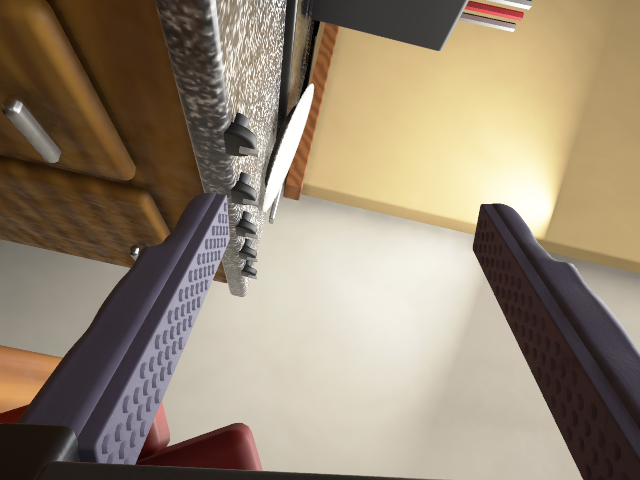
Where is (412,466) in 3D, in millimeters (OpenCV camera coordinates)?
(256, 626, 1408)

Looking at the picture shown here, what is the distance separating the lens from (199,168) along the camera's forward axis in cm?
53.0

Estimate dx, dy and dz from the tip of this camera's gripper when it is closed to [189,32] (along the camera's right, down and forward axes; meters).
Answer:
(-0.094, -0.126, 0.157)

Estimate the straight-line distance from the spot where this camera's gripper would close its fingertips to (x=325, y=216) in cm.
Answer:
142.6

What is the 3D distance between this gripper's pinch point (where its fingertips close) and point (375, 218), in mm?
1453

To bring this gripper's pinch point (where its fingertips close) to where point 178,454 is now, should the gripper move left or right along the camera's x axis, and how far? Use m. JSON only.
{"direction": "left", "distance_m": 0.041}

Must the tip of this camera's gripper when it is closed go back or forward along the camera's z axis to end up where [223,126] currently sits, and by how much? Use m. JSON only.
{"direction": "forward", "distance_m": 0.270}

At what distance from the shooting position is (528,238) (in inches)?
5.55

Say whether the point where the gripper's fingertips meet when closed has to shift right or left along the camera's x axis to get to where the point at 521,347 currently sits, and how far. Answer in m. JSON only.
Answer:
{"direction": "right", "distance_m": 0.039}

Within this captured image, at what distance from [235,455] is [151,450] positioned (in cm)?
2.1

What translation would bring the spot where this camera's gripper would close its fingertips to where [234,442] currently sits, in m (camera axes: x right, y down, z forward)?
(-0.029, 0.050, -0.056)

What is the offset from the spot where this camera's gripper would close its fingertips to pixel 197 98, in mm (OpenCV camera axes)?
(-106, -105, 230)

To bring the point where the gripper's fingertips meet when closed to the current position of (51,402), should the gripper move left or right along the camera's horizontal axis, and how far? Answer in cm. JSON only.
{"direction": "left", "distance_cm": 5.4}

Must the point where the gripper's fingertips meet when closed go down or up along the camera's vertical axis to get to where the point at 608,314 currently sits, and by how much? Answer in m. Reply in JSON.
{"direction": "down", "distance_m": 0.022}

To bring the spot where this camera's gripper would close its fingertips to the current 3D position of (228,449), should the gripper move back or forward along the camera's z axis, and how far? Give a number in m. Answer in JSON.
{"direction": "back", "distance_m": 0.057}

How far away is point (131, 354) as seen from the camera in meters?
0.095

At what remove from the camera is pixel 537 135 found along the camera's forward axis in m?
1.558

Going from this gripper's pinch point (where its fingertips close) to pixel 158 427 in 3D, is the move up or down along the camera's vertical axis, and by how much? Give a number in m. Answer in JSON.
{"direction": "down", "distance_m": 0.050}
